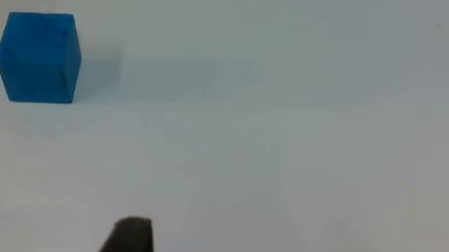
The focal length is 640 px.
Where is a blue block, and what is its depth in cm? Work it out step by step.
Location: (39, 58)
Opposite edges: (37, 102), (40, 13)
Size in pixels = sqrt((40 - 37)^2 + (102 - 13)^2) = 89 px
Actual size: about 6.8 cm
Depth = focal length * actual size / size in pixels = 640 * 6.8 / 89 = 48.9 cm
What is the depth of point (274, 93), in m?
0.50
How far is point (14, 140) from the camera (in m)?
0.47
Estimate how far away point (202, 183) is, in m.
0.45
